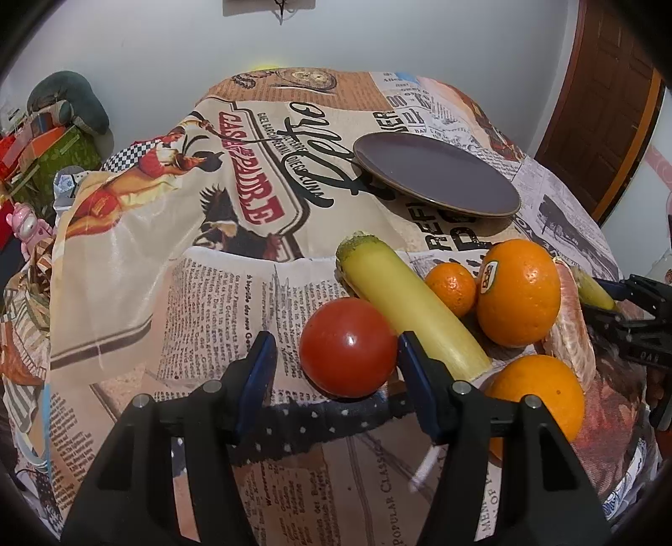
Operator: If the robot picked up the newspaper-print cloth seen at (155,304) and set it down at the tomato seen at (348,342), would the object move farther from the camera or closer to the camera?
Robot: closer
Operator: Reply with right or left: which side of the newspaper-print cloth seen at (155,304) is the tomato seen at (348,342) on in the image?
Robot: right
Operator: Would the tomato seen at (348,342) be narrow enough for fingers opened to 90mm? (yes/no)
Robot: yes
